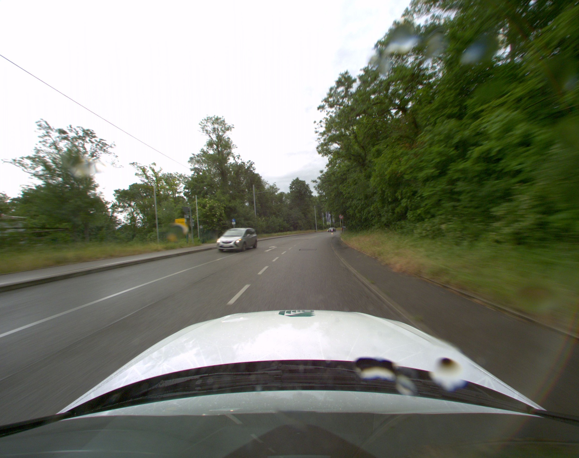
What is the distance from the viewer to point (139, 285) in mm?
5993

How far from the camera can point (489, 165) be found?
6.67 m

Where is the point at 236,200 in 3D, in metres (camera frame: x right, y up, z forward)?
(-10.37, 4.87, 39.42)

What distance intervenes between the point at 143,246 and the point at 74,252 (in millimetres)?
6801

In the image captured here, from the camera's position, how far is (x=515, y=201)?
4813 millimetres

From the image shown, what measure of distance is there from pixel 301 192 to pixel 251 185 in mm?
20707

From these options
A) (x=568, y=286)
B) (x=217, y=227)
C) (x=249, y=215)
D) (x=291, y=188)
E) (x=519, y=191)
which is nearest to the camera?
(x=568, y=286)

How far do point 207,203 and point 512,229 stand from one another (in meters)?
30.2

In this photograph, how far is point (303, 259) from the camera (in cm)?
1087

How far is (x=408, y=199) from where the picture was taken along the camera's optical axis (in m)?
9.83

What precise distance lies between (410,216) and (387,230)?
8.89 feet

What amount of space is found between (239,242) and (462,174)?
490 inches

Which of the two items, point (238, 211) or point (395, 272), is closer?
point (395, 272)

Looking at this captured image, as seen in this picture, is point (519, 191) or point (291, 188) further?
point (291, 188)

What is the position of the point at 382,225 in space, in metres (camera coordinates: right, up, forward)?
(6.13, 0.18, 14.86)

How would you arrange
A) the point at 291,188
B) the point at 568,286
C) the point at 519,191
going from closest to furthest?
1. the point at 568,286
2. the point at 519,191
3. the point at 291,188

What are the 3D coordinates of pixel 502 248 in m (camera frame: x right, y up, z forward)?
(4.75, -0.46, 4.92)

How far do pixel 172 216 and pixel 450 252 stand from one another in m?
37.8

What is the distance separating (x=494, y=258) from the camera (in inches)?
182

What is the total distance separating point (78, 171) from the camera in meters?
15.4

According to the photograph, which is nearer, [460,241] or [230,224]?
[460,241]

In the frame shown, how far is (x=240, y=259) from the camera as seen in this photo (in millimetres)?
10862

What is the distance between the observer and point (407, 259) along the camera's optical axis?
6149 millimetres
